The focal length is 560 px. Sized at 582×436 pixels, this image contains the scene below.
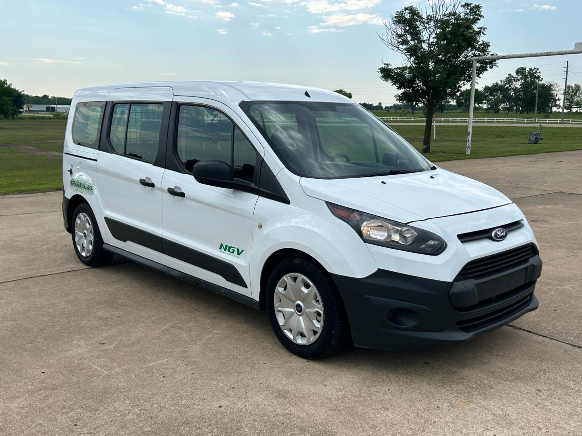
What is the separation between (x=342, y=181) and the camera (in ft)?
12.9

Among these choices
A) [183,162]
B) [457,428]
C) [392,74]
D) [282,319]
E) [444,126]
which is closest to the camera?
[457,428]

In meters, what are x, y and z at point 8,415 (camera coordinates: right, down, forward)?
(-1.58, 1.11, 3.16)

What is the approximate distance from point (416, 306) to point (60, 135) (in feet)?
150

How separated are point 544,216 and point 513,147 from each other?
20.8 m

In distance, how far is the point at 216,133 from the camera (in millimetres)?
4449

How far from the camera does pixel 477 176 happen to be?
46.7ft

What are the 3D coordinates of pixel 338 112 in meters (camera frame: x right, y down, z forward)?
(0.41, -0.91, 4.88)

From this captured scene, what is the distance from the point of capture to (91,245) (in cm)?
604

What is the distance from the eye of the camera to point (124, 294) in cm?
530

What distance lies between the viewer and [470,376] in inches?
143

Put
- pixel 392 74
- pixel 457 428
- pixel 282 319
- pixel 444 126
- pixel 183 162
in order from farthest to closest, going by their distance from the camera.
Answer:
pixel 444 126 > pixel 392 74 > pixel 183 162 > pixel 282 319 > pixel 457 428

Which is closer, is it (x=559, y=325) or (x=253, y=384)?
(x=253, y=384)

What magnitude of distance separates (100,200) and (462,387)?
392 centimetres

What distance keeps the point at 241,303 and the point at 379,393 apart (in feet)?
5.88

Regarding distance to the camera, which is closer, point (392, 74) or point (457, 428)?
point (457, 428)

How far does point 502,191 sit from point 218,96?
8.84m

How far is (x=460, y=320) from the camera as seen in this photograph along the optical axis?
345 cm

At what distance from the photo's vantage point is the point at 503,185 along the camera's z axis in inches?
503

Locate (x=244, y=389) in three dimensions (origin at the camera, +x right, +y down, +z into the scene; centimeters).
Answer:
(-28, 105, 346)

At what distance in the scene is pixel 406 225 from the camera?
3.45 m

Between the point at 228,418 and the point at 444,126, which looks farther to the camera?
the point at 444,126

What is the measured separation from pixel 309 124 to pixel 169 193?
4.32ft
